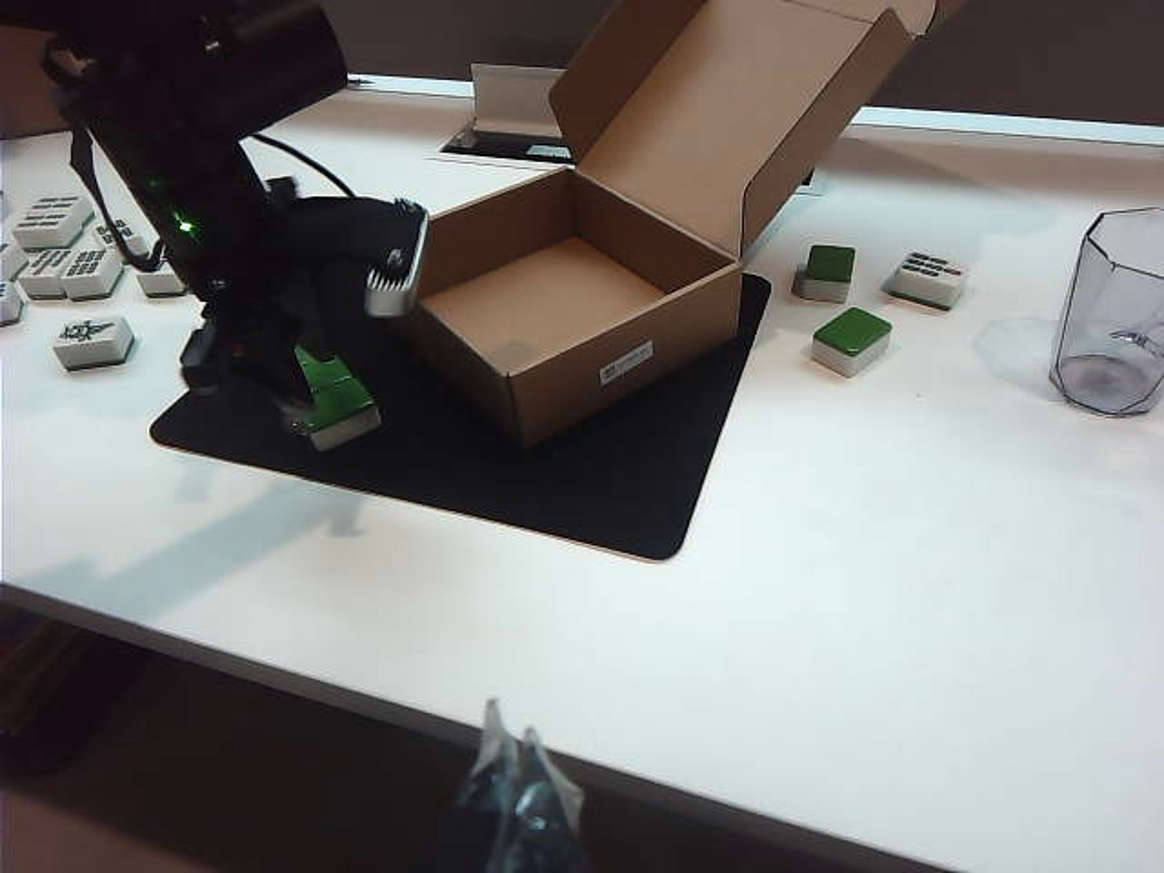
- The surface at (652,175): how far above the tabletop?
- 71 mm
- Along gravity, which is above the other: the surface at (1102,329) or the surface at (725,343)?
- the surface at (1102,329)
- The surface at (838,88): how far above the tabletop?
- 157 mm
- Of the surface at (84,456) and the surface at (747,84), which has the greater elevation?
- the surface at (747,84)
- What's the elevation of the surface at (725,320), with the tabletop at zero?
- 24 mm
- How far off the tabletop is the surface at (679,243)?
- 53 mm
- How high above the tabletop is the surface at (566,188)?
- 47 mm
